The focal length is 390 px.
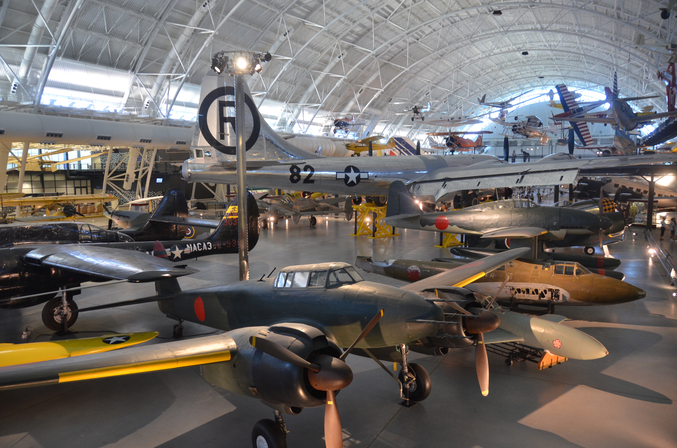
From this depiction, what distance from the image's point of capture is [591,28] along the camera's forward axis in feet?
134

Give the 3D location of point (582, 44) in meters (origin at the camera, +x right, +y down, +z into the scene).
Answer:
(27.50, -20.25, 44.19)

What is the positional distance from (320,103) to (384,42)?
933cm

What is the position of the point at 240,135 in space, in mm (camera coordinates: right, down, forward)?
(-2142, -1932, 8539)

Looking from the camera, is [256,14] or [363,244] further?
[256,14]

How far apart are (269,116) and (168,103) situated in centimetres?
1313

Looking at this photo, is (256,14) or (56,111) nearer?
(56,111)

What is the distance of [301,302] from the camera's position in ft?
17.8

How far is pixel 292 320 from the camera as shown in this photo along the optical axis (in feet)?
17.8

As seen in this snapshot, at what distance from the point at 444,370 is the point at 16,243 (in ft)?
32.8

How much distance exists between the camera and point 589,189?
27.5 metres

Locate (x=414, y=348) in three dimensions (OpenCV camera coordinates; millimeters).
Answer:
(1073, 1757, 5520)

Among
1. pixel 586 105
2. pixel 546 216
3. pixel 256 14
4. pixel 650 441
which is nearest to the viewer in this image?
pixel 650 441

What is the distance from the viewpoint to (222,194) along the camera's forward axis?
40969mm

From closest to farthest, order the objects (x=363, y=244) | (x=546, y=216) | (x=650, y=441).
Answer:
(x=650, y=441)
(x=546, y=216)
(x=363, y=244)

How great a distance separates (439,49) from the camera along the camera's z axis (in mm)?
44562

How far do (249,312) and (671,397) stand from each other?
20.1 feet

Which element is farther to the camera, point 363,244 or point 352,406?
point 363,244

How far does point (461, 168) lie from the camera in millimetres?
16844

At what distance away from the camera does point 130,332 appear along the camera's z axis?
7902 mm

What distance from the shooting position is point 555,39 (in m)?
47.5

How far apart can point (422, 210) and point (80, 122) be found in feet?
69.9

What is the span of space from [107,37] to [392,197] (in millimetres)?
24925
